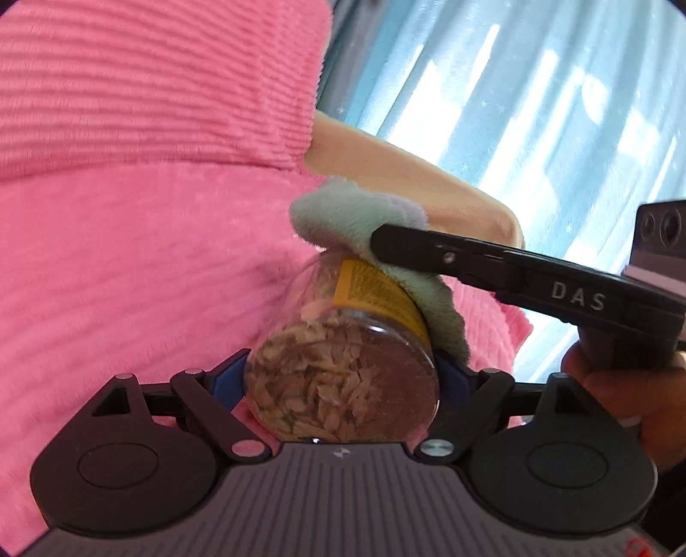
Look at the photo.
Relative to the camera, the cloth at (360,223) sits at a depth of 17 centimetres.
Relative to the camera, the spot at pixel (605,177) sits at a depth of 60 centimetres.
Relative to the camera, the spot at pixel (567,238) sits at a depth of 69 centimetres.
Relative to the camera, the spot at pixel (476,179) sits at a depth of 75 centimetres.
